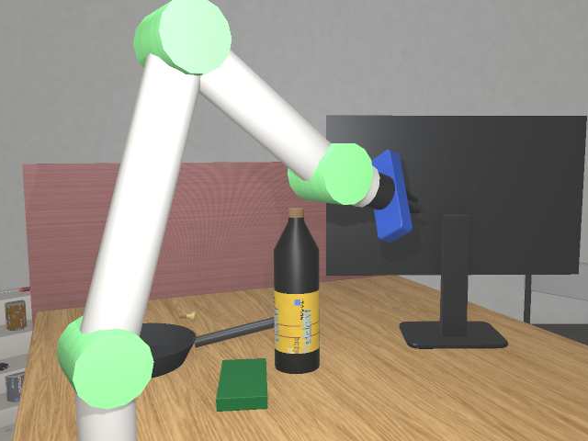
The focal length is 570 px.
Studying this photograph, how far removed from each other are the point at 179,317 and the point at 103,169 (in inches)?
18.07

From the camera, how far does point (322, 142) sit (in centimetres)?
78.5

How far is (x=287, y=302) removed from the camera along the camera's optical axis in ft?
3.480

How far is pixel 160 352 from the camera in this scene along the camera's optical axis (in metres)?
1.195

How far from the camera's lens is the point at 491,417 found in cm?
88.0

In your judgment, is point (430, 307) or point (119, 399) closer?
point (119, 399)

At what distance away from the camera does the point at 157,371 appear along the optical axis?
1067mm

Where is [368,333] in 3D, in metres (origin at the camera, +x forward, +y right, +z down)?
(1.301, 0.174, 0.263)

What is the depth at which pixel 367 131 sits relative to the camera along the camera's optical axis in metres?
1.222

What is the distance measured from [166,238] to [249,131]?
3.101ft

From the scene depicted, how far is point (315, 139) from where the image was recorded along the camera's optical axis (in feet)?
2.549

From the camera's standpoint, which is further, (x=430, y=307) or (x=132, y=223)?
(x=430, y=307)

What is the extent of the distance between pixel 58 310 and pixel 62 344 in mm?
928

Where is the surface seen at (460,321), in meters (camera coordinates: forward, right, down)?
(1.238, 0.371, 0.224)

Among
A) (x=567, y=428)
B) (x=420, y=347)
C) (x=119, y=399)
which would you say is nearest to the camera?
(x=119, y=399)

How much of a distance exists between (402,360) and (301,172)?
1.735 feet

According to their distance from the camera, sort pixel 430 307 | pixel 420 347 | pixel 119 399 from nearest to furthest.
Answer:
pixel 119 399
pixel 420 347
pixel 430 307

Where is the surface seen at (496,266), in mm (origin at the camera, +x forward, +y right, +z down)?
(1247, 455, 104)

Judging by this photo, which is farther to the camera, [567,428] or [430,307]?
[430,307]

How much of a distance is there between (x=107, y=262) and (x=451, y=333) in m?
0.835

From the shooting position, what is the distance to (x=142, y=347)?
66.2cm

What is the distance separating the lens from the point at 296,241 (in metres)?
1.054

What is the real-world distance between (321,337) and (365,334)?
103 mm
